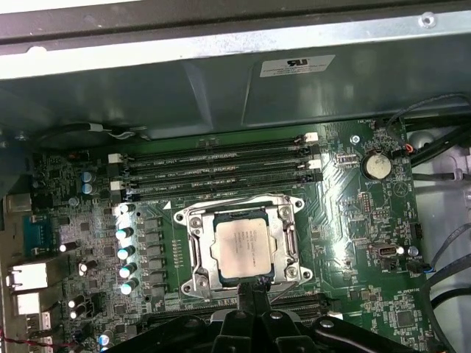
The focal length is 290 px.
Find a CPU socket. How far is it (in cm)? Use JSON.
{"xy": [243, 239], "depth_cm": 22.3}
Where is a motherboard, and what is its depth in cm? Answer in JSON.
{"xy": [159, 224], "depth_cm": 22.9}
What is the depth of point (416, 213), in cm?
23.6
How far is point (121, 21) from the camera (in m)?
0.08
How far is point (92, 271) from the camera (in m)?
0.23
